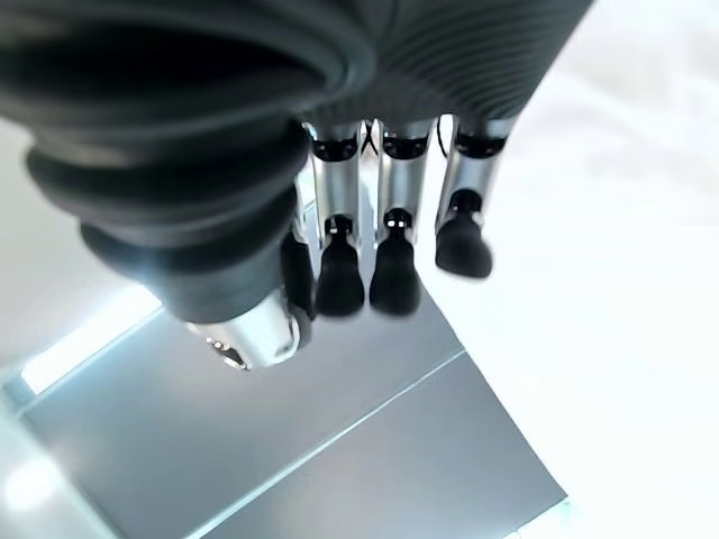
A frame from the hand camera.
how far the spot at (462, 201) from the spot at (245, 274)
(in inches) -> Straight line: 3.7 in.
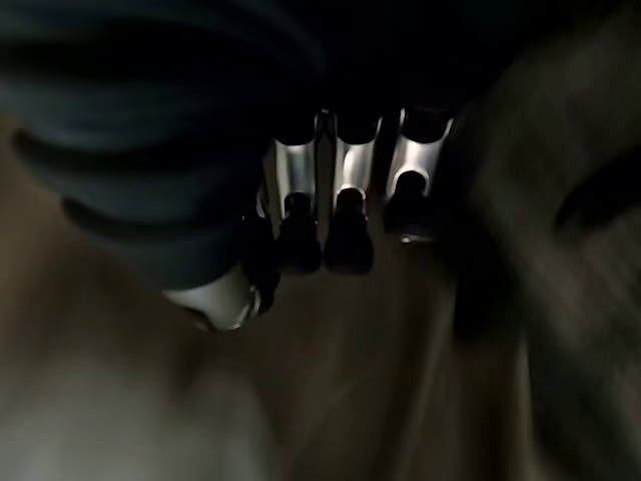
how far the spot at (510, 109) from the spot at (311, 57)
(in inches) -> Straight line: 3.1 in.
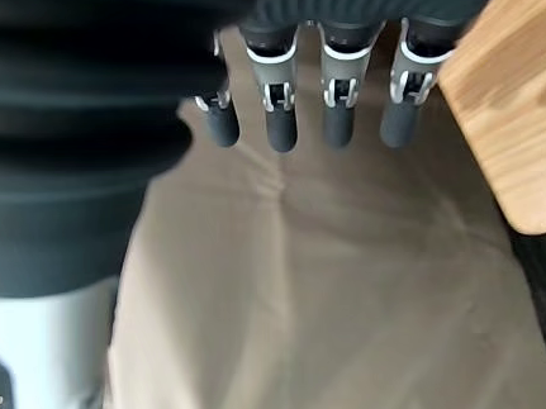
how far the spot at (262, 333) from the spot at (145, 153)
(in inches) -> Straight line: 9.2 in.
